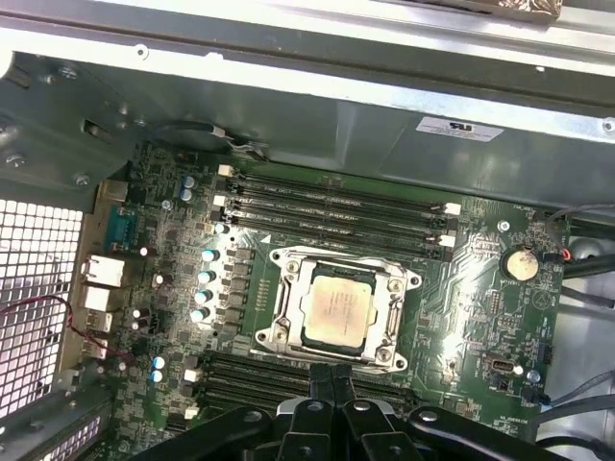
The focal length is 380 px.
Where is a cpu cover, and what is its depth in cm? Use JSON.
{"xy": [288, 305], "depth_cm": 25.3}
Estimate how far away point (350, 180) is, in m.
0.259
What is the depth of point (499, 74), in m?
0.108
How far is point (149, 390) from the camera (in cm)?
26.1
